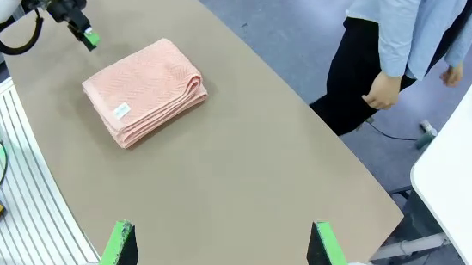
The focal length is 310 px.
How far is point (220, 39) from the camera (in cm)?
81.9
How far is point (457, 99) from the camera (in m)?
1.770
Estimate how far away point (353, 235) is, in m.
0.618
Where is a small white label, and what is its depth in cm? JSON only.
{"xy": [123, 109], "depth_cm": 66.9}
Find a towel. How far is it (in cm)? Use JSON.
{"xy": [150, 86], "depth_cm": 69.5}
